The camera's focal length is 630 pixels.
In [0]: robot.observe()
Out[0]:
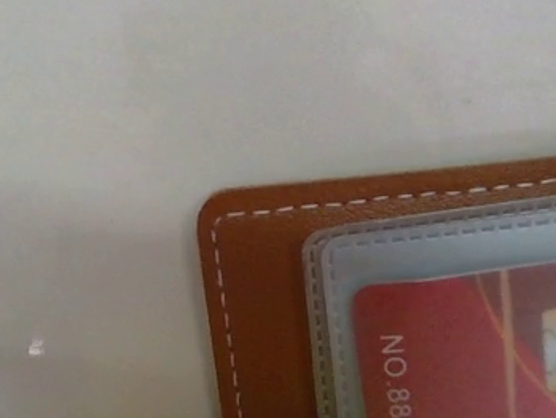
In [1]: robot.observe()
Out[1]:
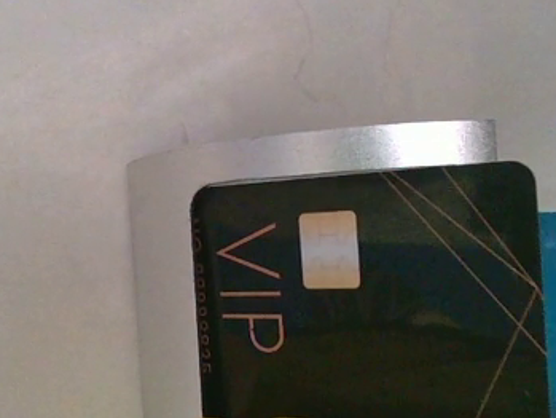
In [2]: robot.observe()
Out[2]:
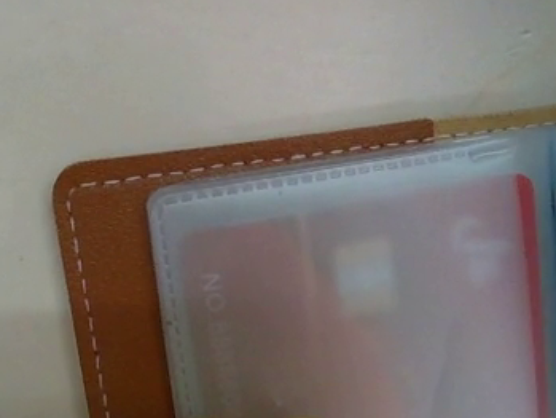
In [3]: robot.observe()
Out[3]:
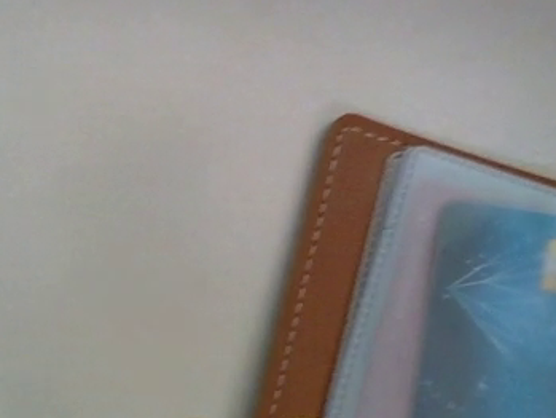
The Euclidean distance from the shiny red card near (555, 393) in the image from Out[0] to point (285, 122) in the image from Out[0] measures 4.7 cm.
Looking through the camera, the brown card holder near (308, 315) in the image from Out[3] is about 13.3 cm away.
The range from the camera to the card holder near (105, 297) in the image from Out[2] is 9.0 cm.
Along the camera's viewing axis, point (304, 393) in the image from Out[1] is 8.8 cm out.
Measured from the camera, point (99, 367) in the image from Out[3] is 12.4 cm away.
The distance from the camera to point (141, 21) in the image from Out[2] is 8.7 cm.
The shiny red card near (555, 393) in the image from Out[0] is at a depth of 7.8 cm.
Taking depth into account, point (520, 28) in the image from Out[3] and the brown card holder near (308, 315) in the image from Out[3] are 7.9 cm apart.
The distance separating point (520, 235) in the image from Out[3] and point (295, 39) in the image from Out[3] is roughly 6.6 cm.
